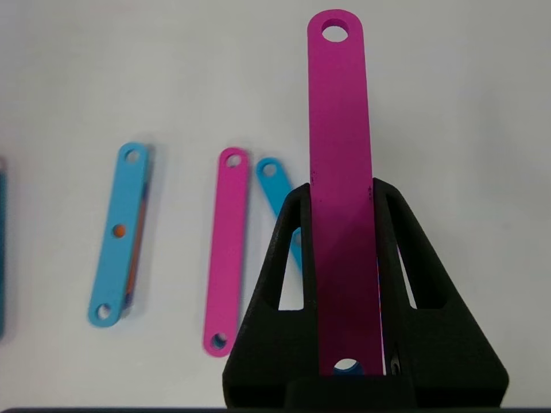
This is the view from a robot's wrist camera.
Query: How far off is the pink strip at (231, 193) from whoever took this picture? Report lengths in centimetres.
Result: The distance between the lens and the pink strip at (231, 193) is 23.9 centimetres.
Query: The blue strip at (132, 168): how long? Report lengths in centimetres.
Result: The span of the blue strip at (132, 168) along its longest direction is 11.8 centimetres.
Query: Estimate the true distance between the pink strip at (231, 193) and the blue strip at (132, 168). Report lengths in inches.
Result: The vector from the pink strip at (231, 193) to the blue strip at (132, 168) has a length of 2.7 inches.
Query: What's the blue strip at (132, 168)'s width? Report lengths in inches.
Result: The blue strip at (132, 168) measures 0.8 inches across.
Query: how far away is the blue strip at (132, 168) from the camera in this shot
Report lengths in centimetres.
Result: The depth of the blue strip at (132, 168) is 24.6 centimetres.
